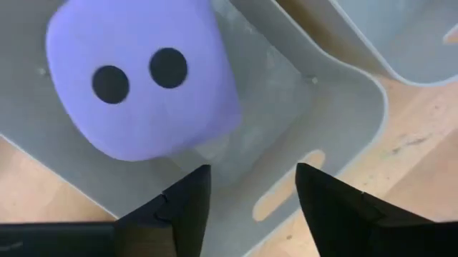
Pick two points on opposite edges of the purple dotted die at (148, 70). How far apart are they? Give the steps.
True size ≈ 7.6 cm
Edges: (56, 90), (224, 54)
Size in the image = sqrt((224 - 56)^2 + (90 - 54)^2) = 172 px
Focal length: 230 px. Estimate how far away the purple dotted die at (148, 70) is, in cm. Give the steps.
Depth = focal length * true size / size in the image = 230 * 7.6 / 172 = 10.2 cm
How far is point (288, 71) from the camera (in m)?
0.177
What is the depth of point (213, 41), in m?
0.100
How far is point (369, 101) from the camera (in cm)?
11.6
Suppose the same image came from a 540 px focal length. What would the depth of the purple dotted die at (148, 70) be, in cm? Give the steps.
Depth = focal length * true size / size in the image = 540 * 7.6 / 172 = 23.9 cm
